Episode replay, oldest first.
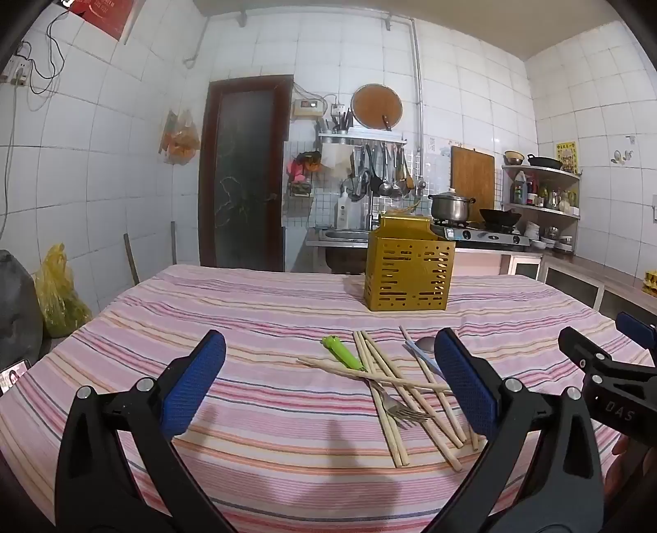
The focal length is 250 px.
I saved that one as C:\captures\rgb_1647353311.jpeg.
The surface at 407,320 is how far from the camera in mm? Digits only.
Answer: 387
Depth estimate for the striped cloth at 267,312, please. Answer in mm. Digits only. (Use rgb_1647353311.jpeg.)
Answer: 397
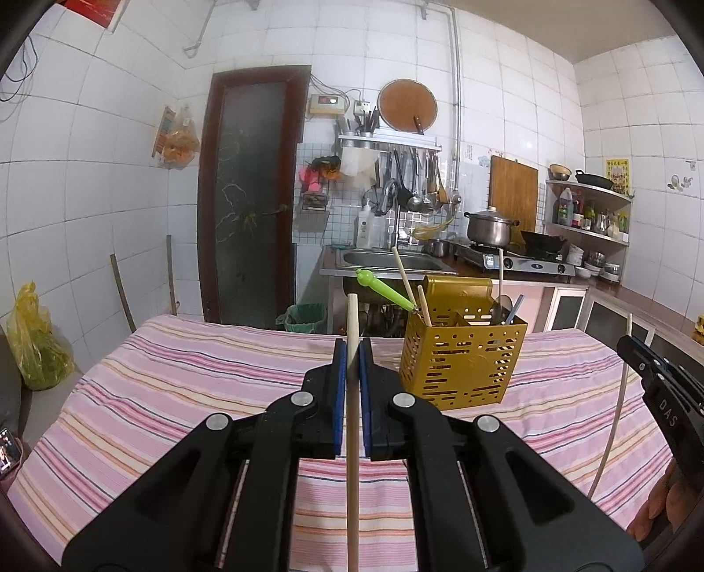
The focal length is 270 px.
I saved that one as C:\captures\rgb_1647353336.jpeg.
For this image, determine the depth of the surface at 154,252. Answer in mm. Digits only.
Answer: 1341
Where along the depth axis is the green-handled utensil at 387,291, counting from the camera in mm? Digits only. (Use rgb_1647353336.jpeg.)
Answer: 312
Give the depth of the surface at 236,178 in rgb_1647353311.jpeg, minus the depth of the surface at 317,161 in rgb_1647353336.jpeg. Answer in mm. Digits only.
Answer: 283
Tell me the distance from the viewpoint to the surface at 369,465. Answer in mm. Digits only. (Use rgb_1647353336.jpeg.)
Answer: 234
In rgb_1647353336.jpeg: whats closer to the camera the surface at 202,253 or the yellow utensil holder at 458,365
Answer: yellow utensil holder at 458,365
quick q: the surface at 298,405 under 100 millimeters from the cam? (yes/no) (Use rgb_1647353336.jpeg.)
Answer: Yes
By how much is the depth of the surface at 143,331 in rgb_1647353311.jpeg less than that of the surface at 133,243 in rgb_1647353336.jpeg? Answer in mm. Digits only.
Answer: 844
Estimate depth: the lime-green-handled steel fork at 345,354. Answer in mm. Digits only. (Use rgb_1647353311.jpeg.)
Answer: 288
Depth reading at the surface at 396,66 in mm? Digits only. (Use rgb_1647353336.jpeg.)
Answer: 1295
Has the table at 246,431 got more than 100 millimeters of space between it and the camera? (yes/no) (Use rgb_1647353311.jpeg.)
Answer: Yes
